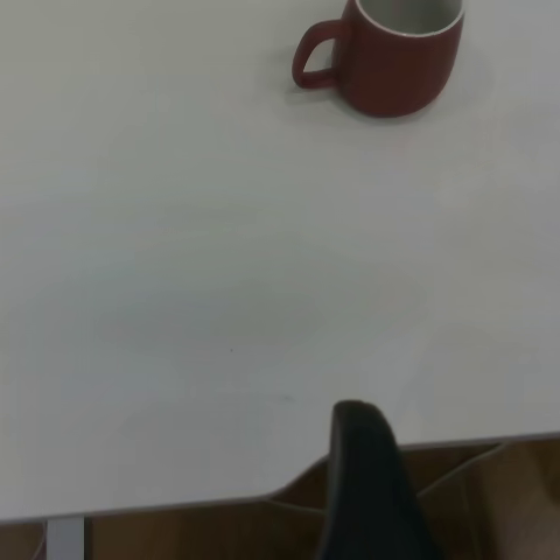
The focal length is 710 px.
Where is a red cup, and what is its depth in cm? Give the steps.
Location: (394, 46)
Edge pixels: (294, 58), (454, 58)
Size in pixels = 454 - 294 = 160 px
Actual size ≈ 11.5 cm
Depth = focal length × actual size / size in pixels = 710 × 11.5 / 160 = 51.0 cm
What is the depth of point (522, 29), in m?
0.61
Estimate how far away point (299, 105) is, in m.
0.58
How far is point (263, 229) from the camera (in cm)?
53.0
